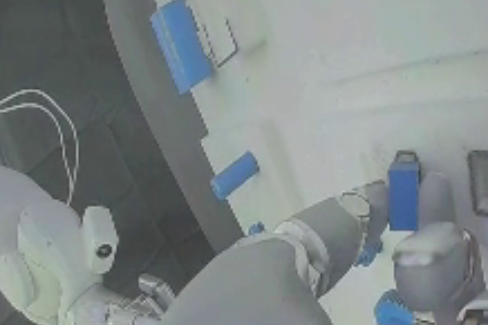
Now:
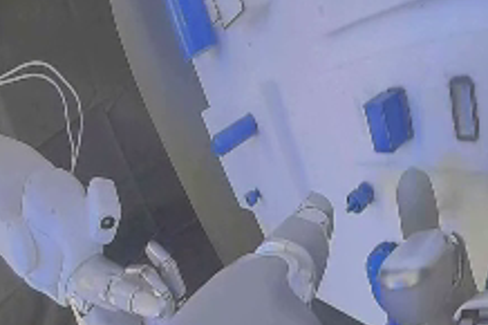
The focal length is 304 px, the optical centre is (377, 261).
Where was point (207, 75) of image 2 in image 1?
[204, 104]
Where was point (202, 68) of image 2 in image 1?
[200, 98]
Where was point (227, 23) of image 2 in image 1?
[220, 61]
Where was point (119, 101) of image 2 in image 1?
[121, 113]
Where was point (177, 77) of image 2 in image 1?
[176, 100]
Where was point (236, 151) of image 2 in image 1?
[238, 191]
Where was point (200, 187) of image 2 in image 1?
[203, 206]
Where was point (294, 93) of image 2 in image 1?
[295, 136]
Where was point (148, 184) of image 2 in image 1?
[152, 195]
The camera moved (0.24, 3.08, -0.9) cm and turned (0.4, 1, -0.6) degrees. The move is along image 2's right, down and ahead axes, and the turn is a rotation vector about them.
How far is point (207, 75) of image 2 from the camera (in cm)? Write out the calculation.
In image 1: (204, 104)
Lens distortion: too large to triangulate
Depth ≈ 27.3 cm
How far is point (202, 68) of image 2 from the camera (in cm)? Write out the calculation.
In image 1: (200, 98)
Lens distortion: too large to triangulate
Depth ≈ 27.2 cm
